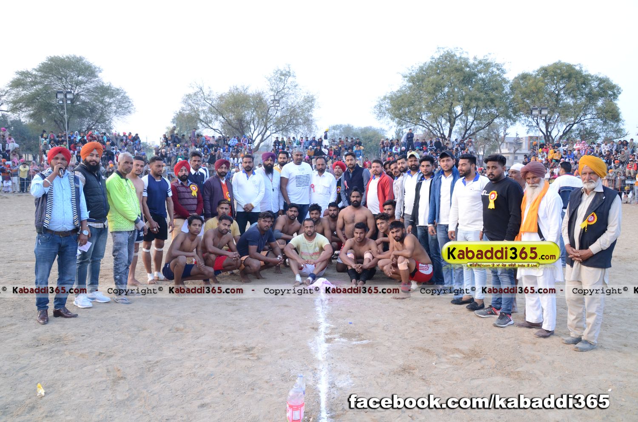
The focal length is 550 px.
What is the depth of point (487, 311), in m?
5.87
